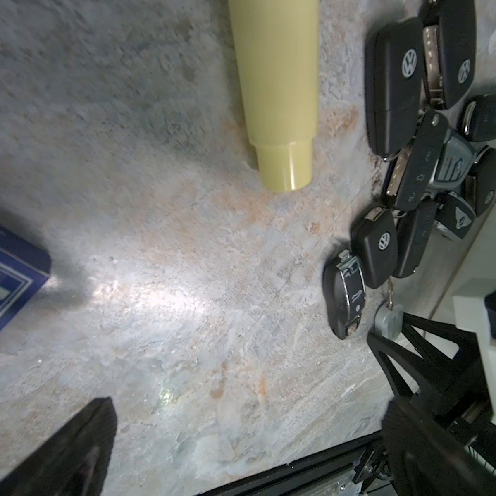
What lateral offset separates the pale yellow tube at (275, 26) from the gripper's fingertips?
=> Probably 0.9 cm right.
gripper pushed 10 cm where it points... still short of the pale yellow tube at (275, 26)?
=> no
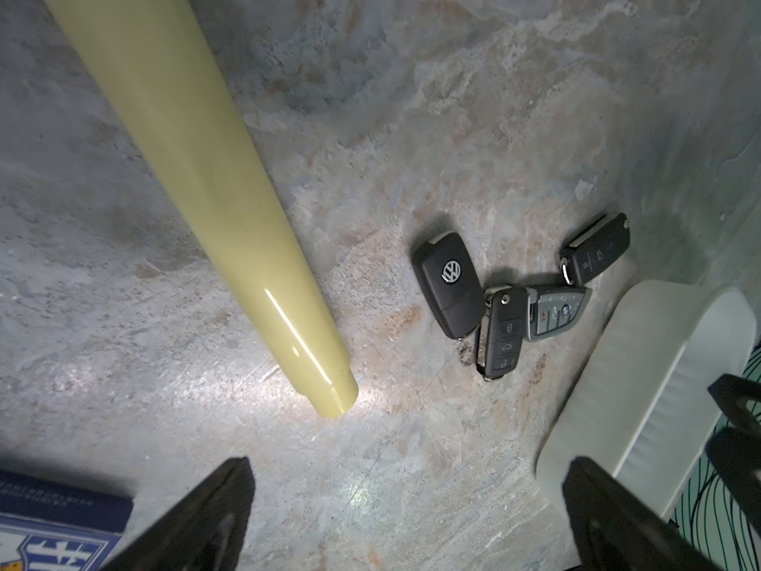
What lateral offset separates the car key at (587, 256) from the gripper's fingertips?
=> Probably 13.6 cm right.
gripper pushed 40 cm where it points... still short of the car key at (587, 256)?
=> no
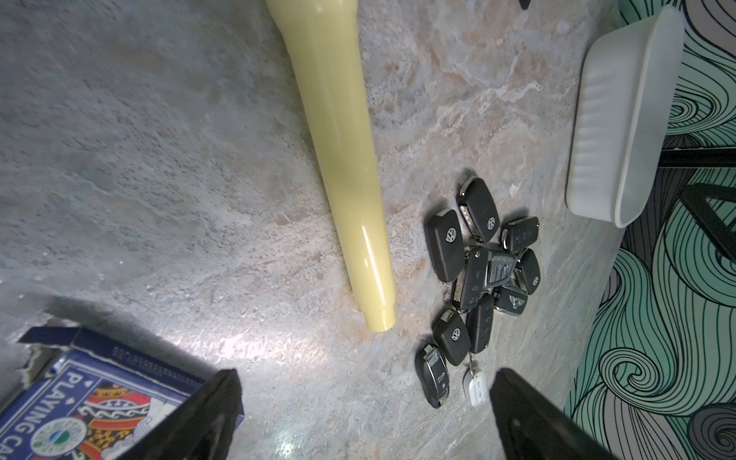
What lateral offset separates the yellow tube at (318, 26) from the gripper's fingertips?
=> Probably 2.0 cm left.
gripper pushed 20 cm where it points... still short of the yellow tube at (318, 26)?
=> no
